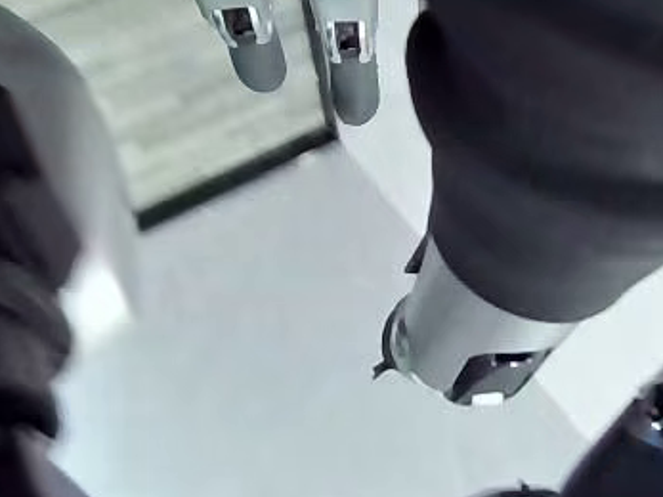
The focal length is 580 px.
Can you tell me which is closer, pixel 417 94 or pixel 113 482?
pixel 417 94

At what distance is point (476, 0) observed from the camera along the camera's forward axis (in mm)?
57

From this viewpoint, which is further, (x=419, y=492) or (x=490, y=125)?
(x=419, y=492)

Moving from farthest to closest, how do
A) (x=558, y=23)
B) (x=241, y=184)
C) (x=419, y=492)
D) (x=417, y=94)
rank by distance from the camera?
(x=241, y=184), (x=419, y=492), (x=417, y=94), (x=558, y=23)

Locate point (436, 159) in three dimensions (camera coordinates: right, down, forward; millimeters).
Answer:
(16, -13, 85)

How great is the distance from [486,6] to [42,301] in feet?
0.528

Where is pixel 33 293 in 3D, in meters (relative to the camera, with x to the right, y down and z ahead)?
(-0.081, 0.011, 0.175)

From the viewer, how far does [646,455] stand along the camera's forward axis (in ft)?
0.783

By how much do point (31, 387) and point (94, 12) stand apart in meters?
0.799

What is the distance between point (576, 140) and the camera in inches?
2.50

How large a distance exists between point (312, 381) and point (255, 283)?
21.0cm

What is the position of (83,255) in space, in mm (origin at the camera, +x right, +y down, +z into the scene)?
(-92, 2, 236)

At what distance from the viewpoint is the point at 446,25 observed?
6.4 cm

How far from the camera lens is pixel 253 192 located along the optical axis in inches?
46.35

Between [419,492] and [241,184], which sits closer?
[419,492]

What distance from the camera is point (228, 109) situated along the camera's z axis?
3.483 ft

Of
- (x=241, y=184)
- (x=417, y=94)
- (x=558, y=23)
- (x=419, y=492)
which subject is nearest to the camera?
(x=558, y=23)

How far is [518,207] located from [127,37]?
0.909m

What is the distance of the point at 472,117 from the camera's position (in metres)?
0.070

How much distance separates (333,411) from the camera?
95.2 centimetres

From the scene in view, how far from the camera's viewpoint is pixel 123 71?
91.0 centimetres

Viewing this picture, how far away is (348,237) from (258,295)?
0.628 feet
